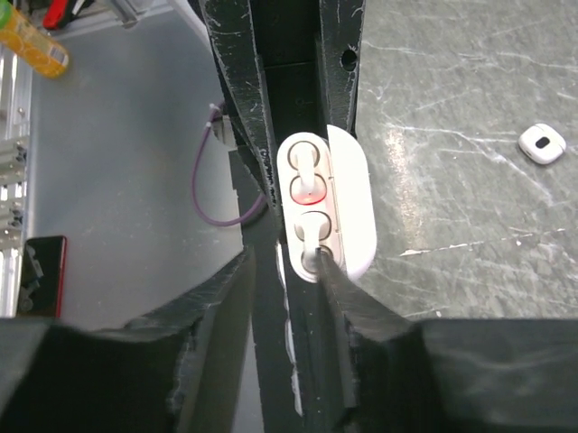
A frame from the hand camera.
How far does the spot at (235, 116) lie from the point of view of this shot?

Around 0.198 m.

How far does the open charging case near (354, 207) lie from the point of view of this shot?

Around 0.147 m.

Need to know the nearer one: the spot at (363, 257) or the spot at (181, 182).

The spot at (363, 257).

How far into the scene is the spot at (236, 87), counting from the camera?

Around 0.163 m.

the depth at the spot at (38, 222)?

Around 0.601 m.

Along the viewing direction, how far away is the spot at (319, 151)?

Around 0.158 m.

